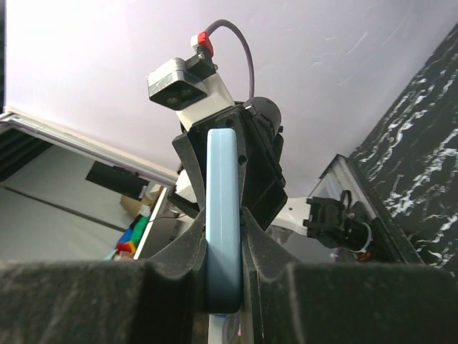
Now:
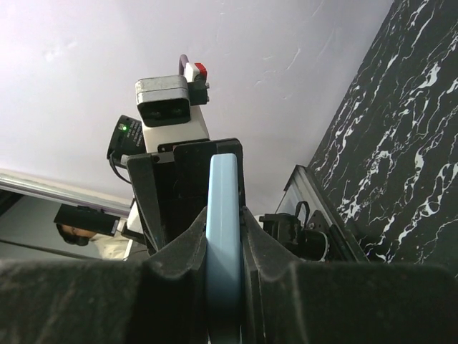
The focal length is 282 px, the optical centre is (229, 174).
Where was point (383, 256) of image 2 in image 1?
[439, 254]
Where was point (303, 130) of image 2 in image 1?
[352, 119]
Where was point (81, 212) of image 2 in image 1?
[114, 172]
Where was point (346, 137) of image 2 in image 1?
[403, 131]
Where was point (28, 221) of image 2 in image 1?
[46, 177]
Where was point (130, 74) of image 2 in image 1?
[186, 38]
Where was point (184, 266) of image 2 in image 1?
on the gripper
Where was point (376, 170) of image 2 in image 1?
[439, 168]
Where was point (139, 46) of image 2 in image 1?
[200, 10]
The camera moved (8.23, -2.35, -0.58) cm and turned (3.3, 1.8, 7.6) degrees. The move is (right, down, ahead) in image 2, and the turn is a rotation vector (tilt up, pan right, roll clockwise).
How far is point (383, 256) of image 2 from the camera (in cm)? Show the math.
In image 1: (439, 254)
Lens distortion: small
Without the rotation = (439, 254) rotated by (-3.3, -1.8, -7.6) degrees = (438, 242)
Disparity in x = 438 - 383 = 55 px
Pixels from centre = 438 - 229 = 209 px
Depth = (focal length × move right - pixels from centre × move ahead) / disparity = (282 × 8.23 - 209 × (-0.58)) / 55 = (2320.86 - (-121.22)) / 55 = 2442.08 / 55 = 44.4 cm
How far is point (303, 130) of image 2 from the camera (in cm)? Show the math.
In image 1: (352, 119)
Lens distortion: small
Without the rotation = (352, 119) rotated by (-3.3, -1.8, -7.6) degrees = (333, 121)
Disparity in x = 333 - 303 = 30 px
Pixels from centre = 333 - 229 = 104 px
Depth = (focal length × move right - pixels from centre × move ahead) / disparity = (282 × 8.23 - 104 × (-0.58)) / 30 = (2320.86 - (-60.32)) / 30 = 2381.18 / 30 = 79.4 cm
